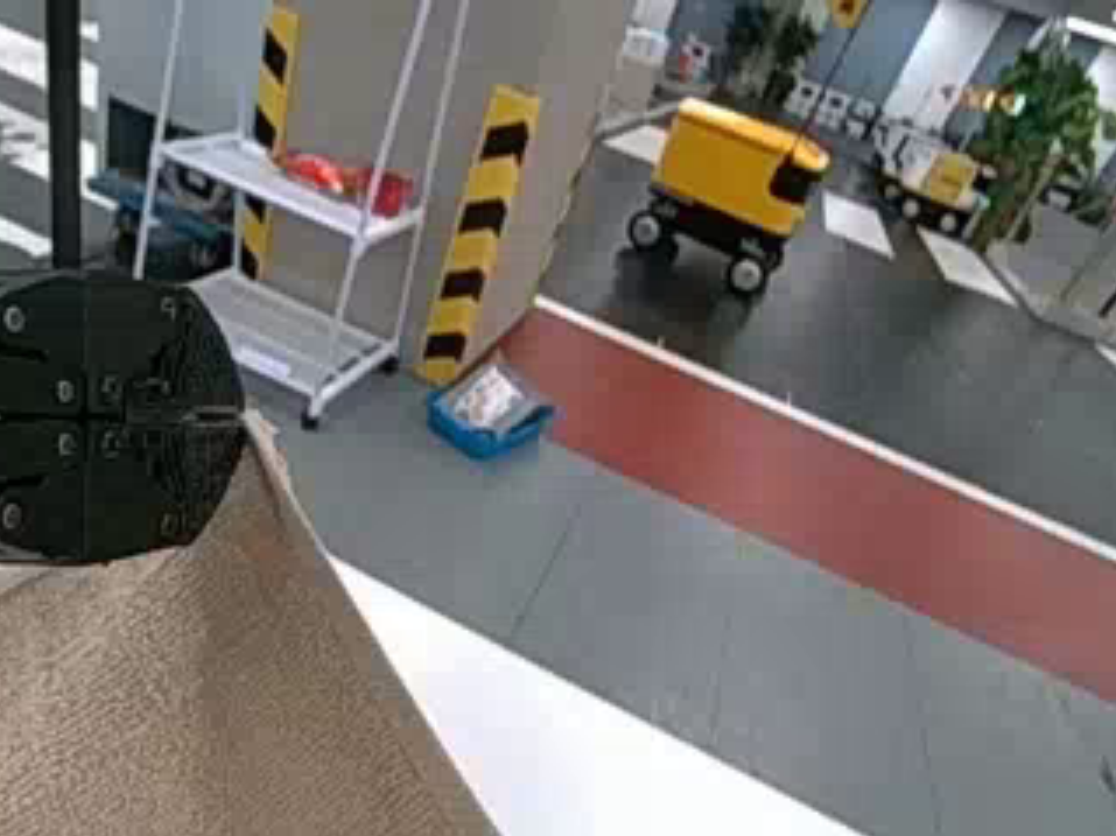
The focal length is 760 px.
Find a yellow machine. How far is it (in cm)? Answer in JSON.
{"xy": [739, 169], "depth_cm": 347.3}
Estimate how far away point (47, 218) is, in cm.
234.6
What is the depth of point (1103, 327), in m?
5.30
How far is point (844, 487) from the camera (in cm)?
234.9
